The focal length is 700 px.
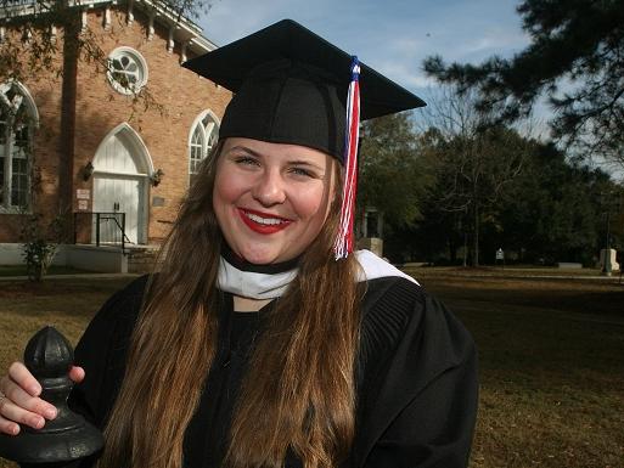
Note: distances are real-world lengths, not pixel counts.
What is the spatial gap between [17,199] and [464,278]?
13.6 meters

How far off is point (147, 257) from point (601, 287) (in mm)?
12447

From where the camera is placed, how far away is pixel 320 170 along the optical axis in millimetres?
1901

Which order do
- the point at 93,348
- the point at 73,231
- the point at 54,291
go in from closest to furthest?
the point at 93,348 < the point at 54,291 < the point at 73,231

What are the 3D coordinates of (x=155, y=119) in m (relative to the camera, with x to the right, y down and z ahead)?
(-5.11, -3.73, 22.36)

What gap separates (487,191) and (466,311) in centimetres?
2170

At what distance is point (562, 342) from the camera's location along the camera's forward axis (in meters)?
9.79

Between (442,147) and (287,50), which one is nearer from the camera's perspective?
(287,50)

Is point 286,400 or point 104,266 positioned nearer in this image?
point 286,400

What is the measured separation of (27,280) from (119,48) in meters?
8.56

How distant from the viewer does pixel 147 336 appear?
187 cm

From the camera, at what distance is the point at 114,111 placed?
2114cm

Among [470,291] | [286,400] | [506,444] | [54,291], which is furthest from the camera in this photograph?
[470,291]

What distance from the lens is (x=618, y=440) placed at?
17.7 feet

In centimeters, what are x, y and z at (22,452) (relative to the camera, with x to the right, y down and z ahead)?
(-52, 39, 121)

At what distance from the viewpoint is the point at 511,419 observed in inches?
231

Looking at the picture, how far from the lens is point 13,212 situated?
755 inches

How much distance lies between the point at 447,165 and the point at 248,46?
104 feet

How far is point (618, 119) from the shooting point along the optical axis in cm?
1405

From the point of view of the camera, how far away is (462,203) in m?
34.0

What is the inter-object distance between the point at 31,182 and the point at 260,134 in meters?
15.1

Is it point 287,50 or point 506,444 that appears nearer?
point 287,50

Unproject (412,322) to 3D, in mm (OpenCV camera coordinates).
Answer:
(241, 213, 1694)
